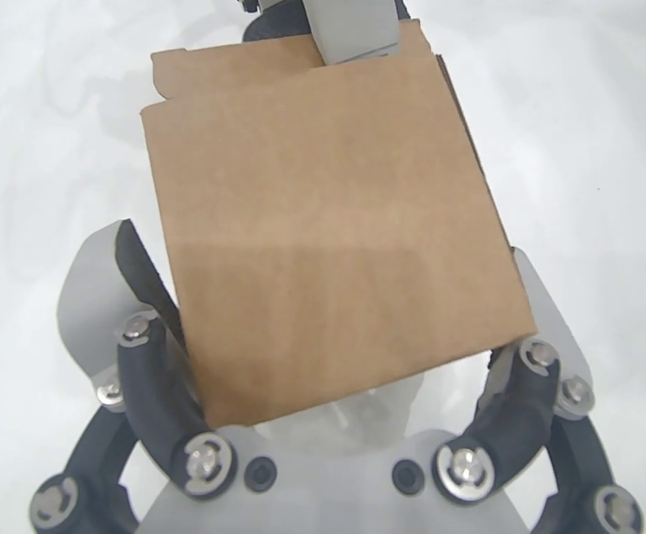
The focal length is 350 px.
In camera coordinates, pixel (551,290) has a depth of 16.4 cm.
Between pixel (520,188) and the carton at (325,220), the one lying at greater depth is pixel (520,188).
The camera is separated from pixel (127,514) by 7.6 cm.
